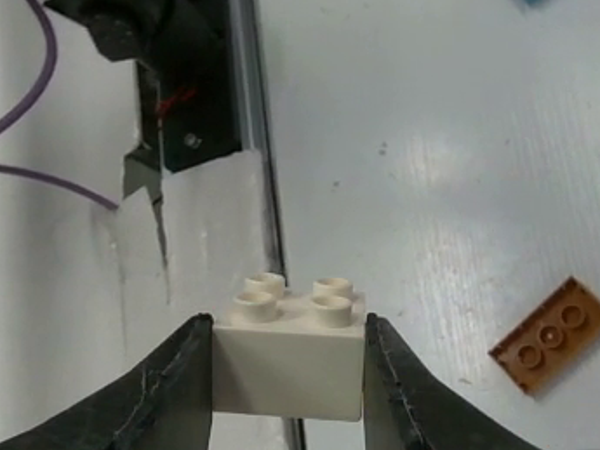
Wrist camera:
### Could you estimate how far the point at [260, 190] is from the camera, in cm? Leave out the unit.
50.3

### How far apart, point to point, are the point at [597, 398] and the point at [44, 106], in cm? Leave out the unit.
56.1

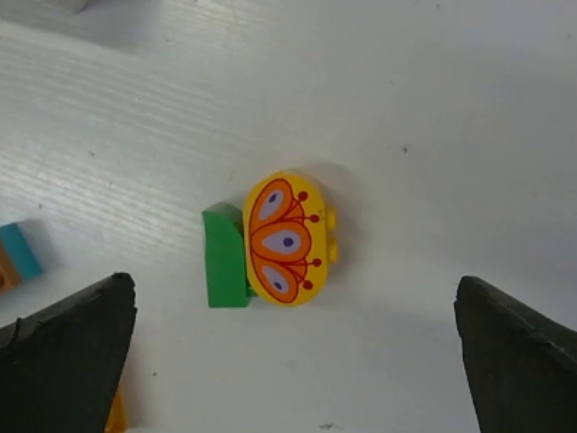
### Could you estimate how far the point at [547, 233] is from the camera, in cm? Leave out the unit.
28.0

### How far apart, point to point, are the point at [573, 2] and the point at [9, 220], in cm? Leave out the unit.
31.2

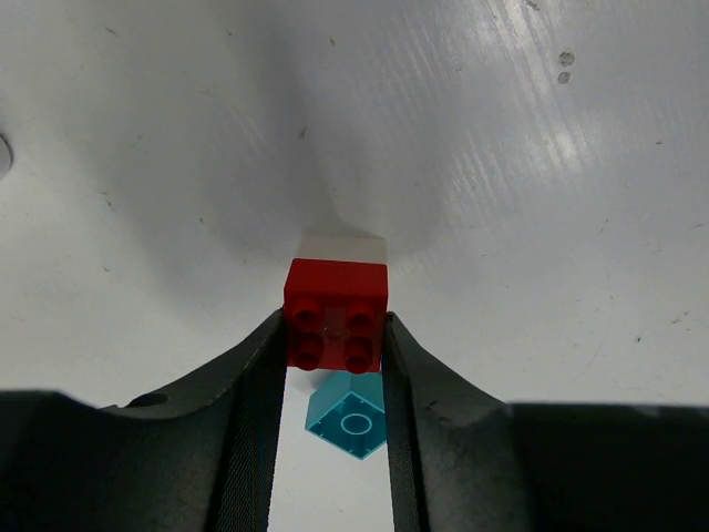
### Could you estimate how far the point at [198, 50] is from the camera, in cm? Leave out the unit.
13.1

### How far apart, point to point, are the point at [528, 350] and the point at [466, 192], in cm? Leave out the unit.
8.0

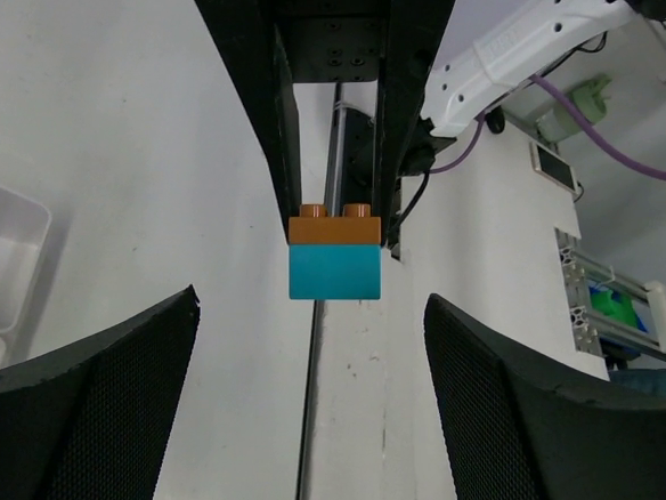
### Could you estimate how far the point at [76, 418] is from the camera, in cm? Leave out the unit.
7.9

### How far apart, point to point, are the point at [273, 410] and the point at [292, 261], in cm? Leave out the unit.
31.9

